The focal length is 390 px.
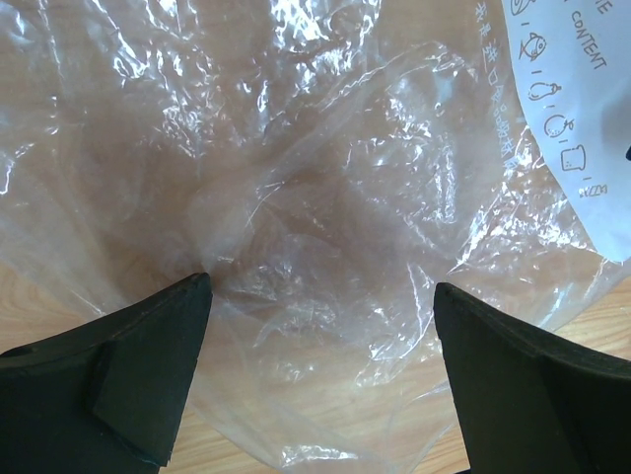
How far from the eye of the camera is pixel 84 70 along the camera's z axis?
116mm

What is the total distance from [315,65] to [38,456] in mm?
127

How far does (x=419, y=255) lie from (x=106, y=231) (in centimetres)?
12.5

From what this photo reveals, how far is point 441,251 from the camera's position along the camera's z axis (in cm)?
17.3

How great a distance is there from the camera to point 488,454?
0.323 ft

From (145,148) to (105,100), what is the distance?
1.8 centimetres

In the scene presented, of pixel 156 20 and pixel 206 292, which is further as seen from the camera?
pixel 206 292

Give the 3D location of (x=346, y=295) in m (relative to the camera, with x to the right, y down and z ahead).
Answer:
(0.011, 0.024, 0.169)

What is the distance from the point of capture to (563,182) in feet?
0.566

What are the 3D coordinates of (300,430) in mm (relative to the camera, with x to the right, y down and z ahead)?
(-11, 94, 191)

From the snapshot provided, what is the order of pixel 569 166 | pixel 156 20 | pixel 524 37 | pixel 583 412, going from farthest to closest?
pixel 569 166 > pixel 524 37 > pixel 156 20 > pixel 583 412

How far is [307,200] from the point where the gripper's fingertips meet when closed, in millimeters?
34

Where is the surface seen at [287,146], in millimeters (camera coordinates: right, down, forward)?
(-12, -34, 140)

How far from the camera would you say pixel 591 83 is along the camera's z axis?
0.161 meters

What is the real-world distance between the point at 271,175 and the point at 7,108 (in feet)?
0.272

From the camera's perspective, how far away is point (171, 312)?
114mm

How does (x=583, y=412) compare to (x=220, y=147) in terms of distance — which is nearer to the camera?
(x=583, y=412)

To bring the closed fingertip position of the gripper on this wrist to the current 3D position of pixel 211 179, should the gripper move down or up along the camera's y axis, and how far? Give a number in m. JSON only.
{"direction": "up", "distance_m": 0.040}

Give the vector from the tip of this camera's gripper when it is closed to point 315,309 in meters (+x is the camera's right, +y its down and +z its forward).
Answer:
(-0.002, 0.012, 0.019)

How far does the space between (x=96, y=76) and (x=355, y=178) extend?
0.093 m

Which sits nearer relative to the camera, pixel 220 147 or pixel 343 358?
pixel 220 147

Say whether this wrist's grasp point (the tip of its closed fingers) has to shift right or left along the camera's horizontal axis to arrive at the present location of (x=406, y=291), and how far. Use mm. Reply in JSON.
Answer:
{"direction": "right", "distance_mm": 40}

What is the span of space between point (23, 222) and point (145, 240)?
0.038 meters

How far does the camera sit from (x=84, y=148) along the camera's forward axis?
12.4 centimetres

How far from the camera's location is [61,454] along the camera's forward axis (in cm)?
7.1

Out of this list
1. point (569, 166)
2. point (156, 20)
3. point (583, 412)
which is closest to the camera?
point (583, 412)

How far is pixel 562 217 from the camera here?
0.185 m
